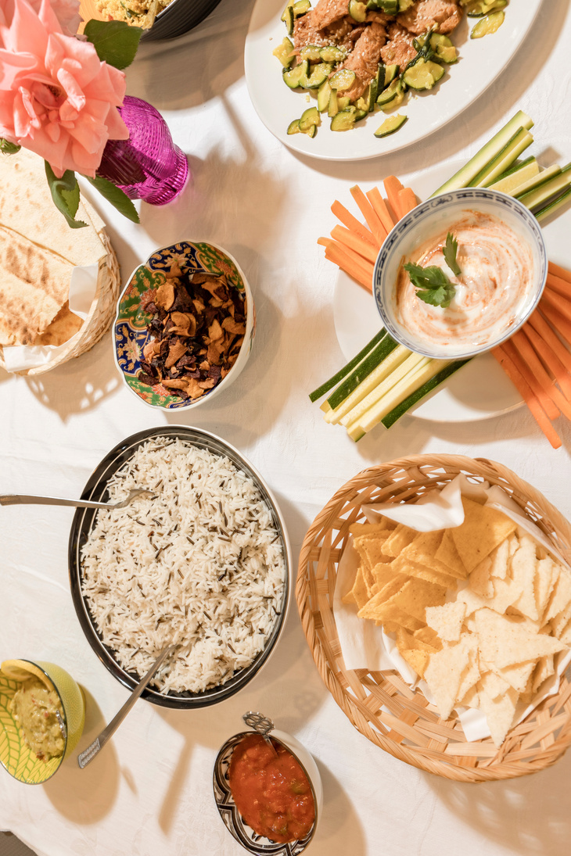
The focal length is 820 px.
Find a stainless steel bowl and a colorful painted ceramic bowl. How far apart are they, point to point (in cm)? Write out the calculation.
Stainless steel bowl: at (87, 525), depth ≈ 80.0 cm
Colorful painted ceramic bowl: at (141, 317), depth ≈ 77.2 cm
Gap across the image ≈ 20.7 cm
Depth gap = 80.0 - 77.2 = 2.8 cm
Distance = √(gap across the image² + depth gap²) = √(20.7² + 2.8²) = 20.9 cm
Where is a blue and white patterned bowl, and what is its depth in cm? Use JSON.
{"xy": [435, 223], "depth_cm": 64.3}
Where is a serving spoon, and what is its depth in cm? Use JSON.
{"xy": [123, 710], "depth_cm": 71.5}
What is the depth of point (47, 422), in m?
0.88
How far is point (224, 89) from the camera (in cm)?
79.8
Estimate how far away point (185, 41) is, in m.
0.81
